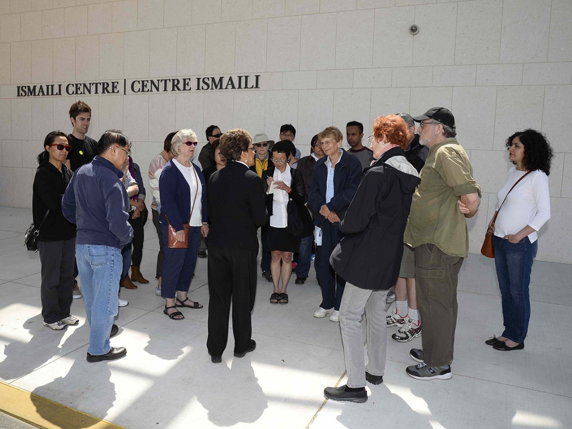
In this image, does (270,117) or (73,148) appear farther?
(270,117)

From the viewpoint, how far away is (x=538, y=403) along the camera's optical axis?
3.21m

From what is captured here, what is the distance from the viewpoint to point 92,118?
1022cm

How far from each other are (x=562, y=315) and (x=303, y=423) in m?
3.36

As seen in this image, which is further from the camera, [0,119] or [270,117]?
[0,119]

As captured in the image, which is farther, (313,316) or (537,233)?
(537,233)

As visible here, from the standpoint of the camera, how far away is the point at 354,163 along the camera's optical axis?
4508 mm

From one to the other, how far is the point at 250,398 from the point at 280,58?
6623mm

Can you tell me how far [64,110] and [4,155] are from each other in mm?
2153

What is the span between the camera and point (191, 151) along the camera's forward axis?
440cm

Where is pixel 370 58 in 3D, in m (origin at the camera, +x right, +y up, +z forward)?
(1.39, 2.56, 7.84)

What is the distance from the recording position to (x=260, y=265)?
20.4 ft

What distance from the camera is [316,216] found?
4648 mm

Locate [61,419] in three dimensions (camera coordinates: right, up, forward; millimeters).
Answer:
(-1389, -1266, 2927)

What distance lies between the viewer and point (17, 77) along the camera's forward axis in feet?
36.1

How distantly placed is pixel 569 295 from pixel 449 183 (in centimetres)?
340

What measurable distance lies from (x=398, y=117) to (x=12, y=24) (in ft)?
36.5

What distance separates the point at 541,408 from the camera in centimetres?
315

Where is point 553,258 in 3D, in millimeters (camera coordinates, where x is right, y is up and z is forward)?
(4011, -662, 7197)

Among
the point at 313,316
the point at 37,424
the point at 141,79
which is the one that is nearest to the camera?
the point at 37,424

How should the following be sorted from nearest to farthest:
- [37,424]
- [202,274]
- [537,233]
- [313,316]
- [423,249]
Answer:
[37,424]
[423,249]
[313,316]
[202,274]
[537,233]

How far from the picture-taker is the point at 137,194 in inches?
193

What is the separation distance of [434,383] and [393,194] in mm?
1460
